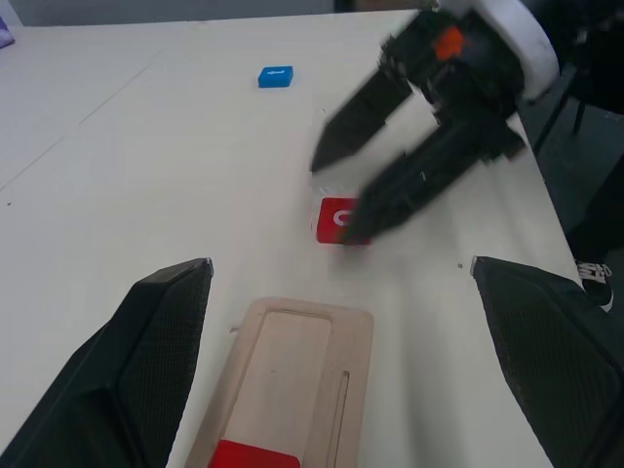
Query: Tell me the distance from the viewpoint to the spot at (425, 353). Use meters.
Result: 0.172
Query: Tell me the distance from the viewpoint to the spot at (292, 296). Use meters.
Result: 0.199
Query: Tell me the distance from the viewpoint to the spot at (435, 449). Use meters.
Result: 0.144
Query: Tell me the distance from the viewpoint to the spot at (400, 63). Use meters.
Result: 0.174
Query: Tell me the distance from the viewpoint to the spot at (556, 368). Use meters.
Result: 0.070
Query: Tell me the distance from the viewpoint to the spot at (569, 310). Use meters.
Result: 0.068
